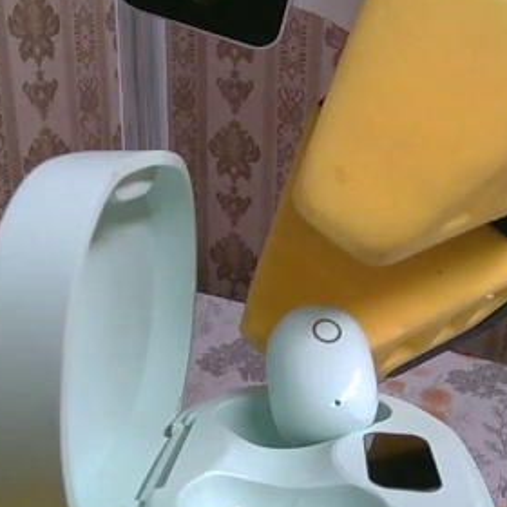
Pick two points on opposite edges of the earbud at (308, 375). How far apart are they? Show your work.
True span: about 1.5 cm
Endpoints: (268, 382), (373, 364)
Span in the image = sqrt((373 - 268)^2 + (382 - 364)^2) = 107 px
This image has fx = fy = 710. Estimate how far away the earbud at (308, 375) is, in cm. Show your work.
Distance from the camera = focal length * true span / span in the image = 710 * 1.5 / 107 = 10.0 cm
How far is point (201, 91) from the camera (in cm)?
81.9
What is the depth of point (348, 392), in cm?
9.3
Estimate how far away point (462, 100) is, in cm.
8.1
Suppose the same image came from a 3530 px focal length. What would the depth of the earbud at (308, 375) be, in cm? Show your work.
Distance from the camera = focal length * true span / span in the image = 3530 * 1.5 / 107 = 49.5 cm
